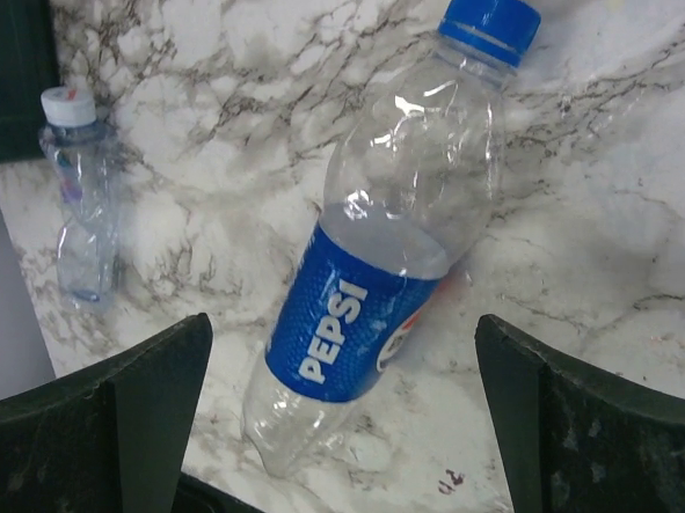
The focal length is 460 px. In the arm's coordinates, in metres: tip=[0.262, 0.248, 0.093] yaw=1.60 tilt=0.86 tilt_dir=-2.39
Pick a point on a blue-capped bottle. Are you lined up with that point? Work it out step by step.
Blue-capped bottle: at (414, 175)
Spot straight below the gripper: (401, 298)
Error right in the picture ≈ 0.004 m
Error up in the picture ≈ 0.047 m
Picture right, in the arm's axes = (cos(yaw), sin(yaw)) = (cos(1.60), sin(1.60)) = (-0.029, 1.000)
Picture up, in the arm's axes = (-sin(yaw), cos(yaw)) = (-1.000, -0.029)
Move = error right × picture right + error up × picture up = 0.004 × (-0.029, 1.000) + 0.047 × (-1.000, -0.029) = (-0.047, 0.003) m
Goal = tip + move = (0.262, 0.248) + (-0.047, 0.003) = (0.215, 0.251) m
Distance to move = √((-0.047)² + 0.003²) = 0.047 m
Lined up (within 0.02 m)? 0.047 ≥ 0.02, so no
